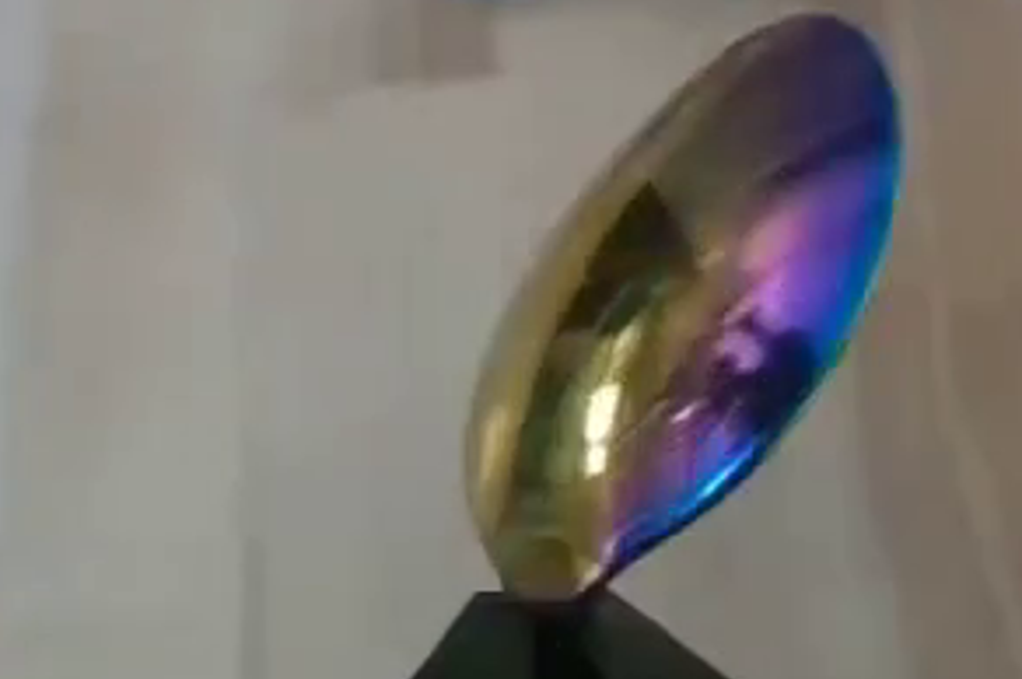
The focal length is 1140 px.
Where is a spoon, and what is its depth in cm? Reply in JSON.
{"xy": [680, 316], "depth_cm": 11.2}
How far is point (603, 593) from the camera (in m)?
0.106
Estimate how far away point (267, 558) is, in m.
0.176
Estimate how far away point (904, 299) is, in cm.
17.4
